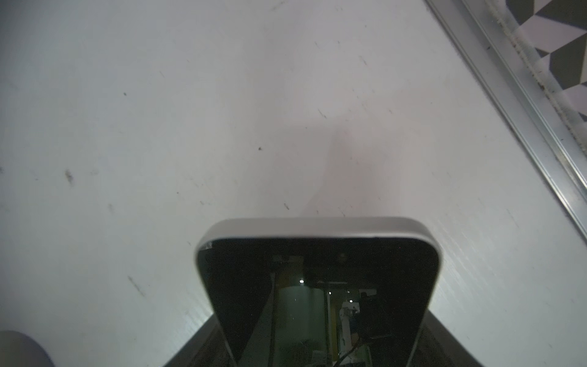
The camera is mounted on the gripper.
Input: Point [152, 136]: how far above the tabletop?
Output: 0.0 centimetres
